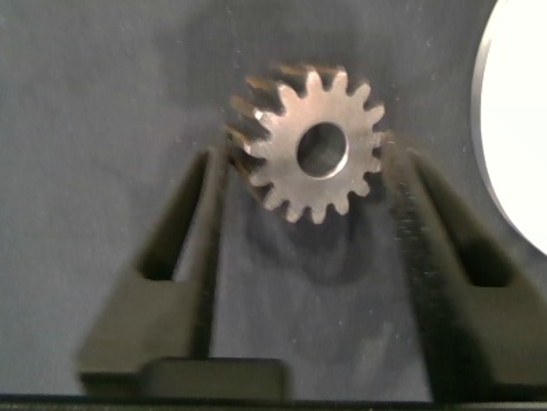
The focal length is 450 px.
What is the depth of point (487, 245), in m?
0.09
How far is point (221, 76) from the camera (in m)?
0.14
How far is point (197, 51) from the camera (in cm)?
14.0
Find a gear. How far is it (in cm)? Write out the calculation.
Pixel: (305, 138)
Edges: (301, 217), (309, 66)
Size in the image = sqrt((309 - 301)^2 + (217 - 66)^2) = 151 px
Actual size ≈ 4.2 cm
Distance from the camera = focal length * actual size / size in the image = 450 * 4.2 / 151 = 12.5 cm
